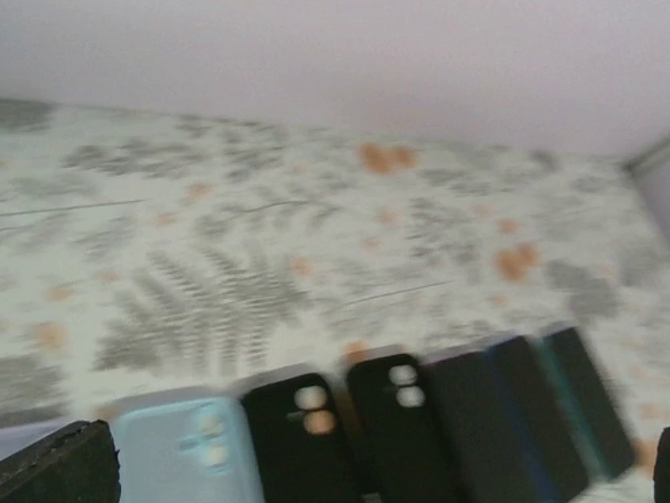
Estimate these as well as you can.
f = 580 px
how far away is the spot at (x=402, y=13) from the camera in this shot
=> 438 millimetres
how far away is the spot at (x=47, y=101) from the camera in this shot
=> 412 millimetres
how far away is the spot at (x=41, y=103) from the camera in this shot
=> 409 millimetres
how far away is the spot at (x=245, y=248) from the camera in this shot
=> 438 millimetres
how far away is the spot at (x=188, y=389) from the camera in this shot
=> 367 millimetres
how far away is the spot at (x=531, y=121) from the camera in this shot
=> 669 millimetres
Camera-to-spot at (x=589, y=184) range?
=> 779 millimetres
